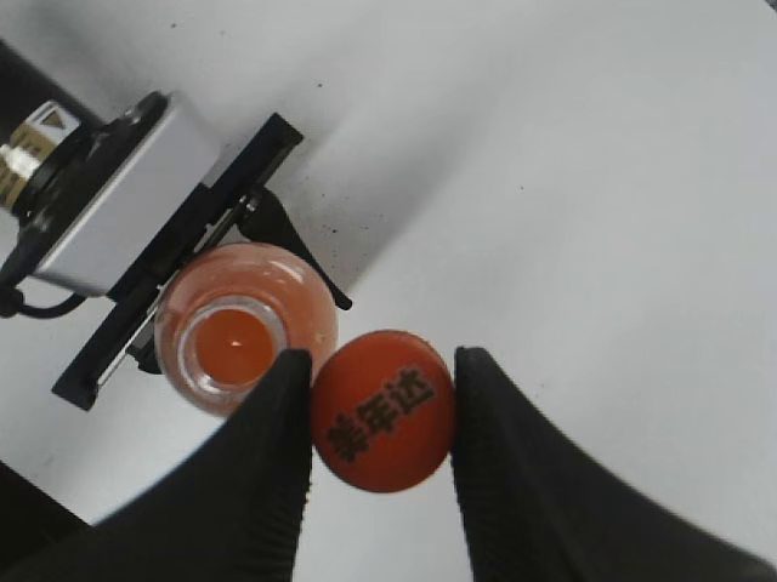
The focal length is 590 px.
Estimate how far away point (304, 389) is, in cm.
10.3
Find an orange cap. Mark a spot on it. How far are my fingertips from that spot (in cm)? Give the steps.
Where the fingertips would meet: pixel (385, 394), depth ≈ 12.1 cm
Orange cap: pixel (383, 409), depth ≈ 10.5 cm
Ahead = object depth − fingertip depth = 10.5 − 12.1 = -1.6 cm
Right of the fingertips ≈ 0.0 cm
Down from the fingertips ≈ -0.1 cm
Distance = √(ahead² + right² + down²) = √((-1.6)² + 0.0² + (-0.1)²) = 1.6 cm
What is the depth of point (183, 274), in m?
0.192
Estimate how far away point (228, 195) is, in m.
0.266
